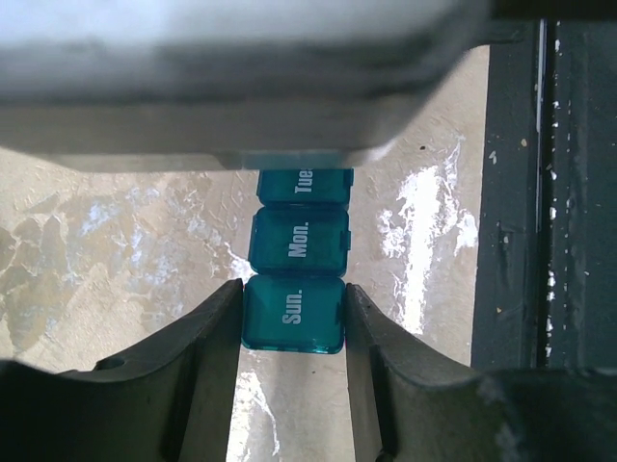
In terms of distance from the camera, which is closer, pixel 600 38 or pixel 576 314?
pixel 576 314

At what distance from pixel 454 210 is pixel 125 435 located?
21.5 centimetres

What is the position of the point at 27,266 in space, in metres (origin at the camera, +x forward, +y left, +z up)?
(0.234, 0.181, -0.020)

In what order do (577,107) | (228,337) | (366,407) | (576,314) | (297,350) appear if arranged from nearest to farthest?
(366,407)
(228,337)
(297,350)
(576,314)
(577,107)

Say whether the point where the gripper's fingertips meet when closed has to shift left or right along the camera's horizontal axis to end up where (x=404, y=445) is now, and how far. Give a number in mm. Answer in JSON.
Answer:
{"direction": "right", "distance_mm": 23}

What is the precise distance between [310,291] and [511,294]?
0.516 feet

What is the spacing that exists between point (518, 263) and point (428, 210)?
7.0 cm

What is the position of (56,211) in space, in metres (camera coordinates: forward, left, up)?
(0.240, 0.166, 0.015)

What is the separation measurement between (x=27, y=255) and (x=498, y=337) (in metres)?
0.299

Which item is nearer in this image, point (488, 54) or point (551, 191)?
point (551, 191)

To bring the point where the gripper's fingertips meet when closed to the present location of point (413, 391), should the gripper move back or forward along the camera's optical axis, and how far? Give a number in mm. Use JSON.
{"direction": "back", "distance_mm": 99}

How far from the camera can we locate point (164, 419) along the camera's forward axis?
0.220ft

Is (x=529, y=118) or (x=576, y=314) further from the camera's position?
(x=529, y=118)

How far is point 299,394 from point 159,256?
0.118 meters

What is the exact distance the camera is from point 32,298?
0.755 feet

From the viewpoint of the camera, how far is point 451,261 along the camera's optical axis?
22.6 centimetres

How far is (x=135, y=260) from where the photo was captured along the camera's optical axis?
0.762 ft

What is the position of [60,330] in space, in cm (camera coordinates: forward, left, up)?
(22.6, 15.5, -5.9)

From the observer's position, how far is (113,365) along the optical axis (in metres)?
0.075

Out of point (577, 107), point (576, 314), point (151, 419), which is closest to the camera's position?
point (151, 419)

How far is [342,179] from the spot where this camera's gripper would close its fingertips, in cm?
5.3

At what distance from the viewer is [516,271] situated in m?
0.240

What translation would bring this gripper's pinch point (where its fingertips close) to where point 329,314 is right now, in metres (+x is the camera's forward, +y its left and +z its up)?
(-0.007, -0.014, -0.006)

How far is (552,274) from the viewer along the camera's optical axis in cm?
21.9

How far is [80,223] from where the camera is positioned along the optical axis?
23.8 centimetres

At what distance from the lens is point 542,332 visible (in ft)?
0.713

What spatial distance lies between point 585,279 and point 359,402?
0.187 metres
